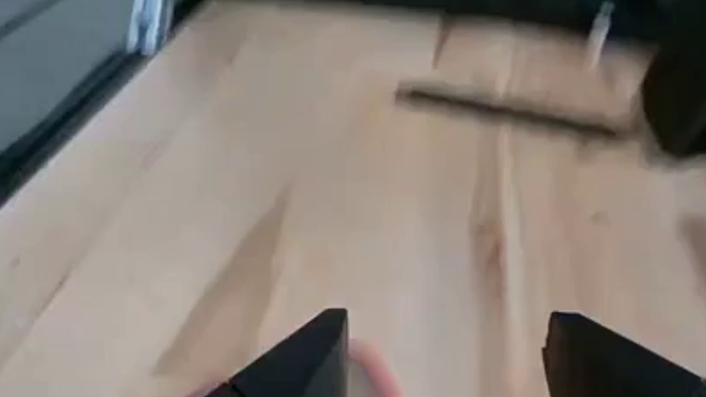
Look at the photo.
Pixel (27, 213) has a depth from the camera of twenty-seven centimetres.
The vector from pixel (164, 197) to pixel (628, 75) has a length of thirty-two centimetres.
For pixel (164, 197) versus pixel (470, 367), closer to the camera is pixel (470, 367).
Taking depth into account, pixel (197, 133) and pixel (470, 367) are twenty centimetres apart.
